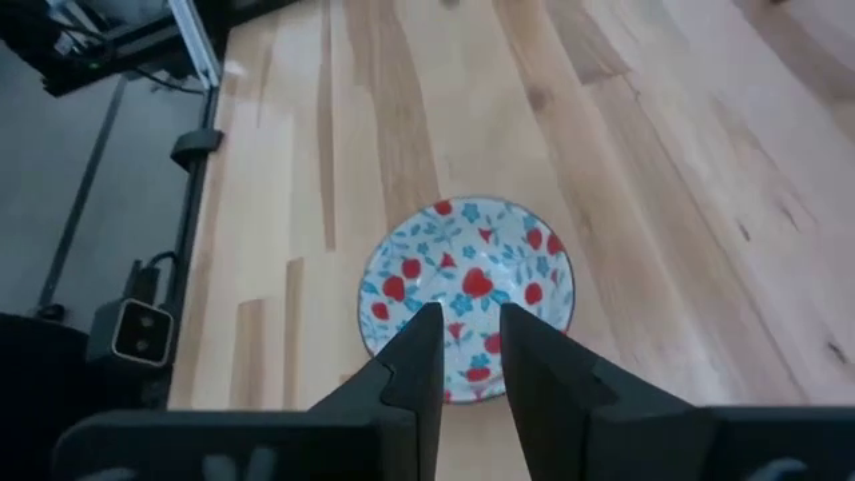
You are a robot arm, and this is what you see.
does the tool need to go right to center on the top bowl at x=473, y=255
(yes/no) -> Yes
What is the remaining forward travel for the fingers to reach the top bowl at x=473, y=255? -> 169 millimeters
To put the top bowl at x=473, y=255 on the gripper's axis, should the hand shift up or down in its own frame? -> Down
